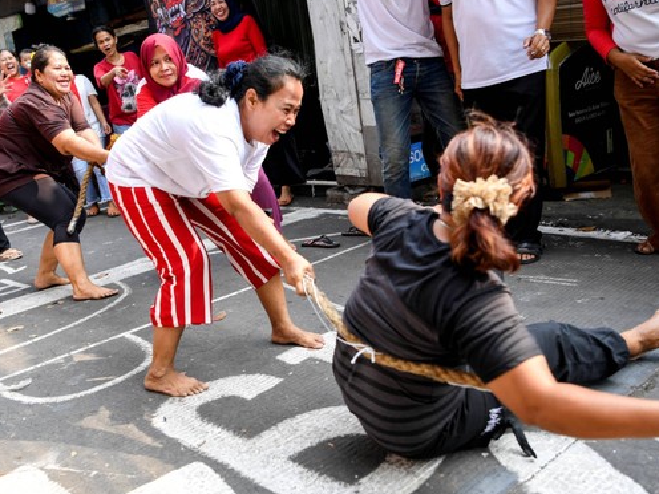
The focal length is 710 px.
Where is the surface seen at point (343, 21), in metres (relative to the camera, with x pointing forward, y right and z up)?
(6.07, 0.12, 1.93)

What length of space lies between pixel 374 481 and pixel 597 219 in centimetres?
321

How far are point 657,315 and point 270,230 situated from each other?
1552mm

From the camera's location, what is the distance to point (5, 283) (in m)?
5.68

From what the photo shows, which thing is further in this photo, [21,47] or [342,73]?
[21,47]

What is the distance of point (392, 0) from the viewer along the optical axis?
4.72 meters

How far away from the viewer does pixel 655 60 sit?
3.76 m

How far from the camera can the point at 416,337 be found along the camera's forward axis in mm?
2009

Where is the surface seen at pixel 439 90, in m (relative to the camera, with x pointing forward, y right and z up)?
(4.78, 0.73, 1.04)

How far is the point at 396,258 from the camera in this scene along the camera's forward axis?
2045 mm

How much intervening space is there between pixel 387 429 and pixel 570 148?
3.83 m

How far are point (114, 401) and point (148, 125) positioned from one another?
1.29m

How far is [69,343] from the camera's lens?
13.4ft

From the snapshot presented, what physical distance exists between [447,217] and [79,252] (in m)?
3.57

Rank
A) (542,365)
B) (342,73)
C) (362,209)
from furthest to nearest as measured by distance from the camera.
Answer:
(342,73) > (362,209) > (542,365)

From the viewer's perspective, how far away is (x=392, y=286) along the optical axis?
2026mm

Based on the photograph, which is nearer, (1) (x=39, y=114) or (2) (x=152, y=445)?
(2) (x=152, y=445)

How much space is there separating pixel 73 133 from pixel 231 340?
180 centimetres

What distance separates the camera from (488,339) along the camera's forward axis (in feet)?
5.78

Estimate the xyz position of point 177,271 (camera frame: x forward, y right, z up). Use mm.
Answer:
(3208, -699, -113)

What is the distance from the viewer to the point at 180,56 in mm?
4647

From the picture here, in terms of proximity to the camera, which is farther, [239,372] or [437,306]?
[239,372]

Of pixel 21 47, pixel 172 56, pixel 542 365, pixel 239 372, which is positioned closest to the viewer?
pixel 542 365
